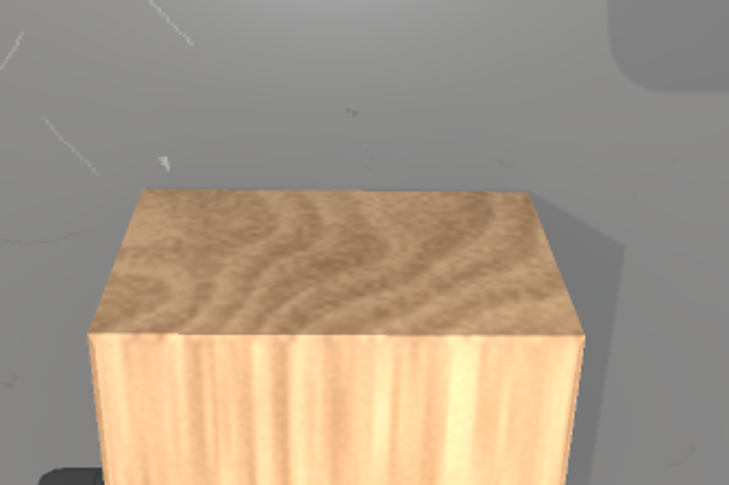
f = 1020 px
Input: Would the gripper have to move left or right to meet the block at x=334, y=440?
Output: Left.
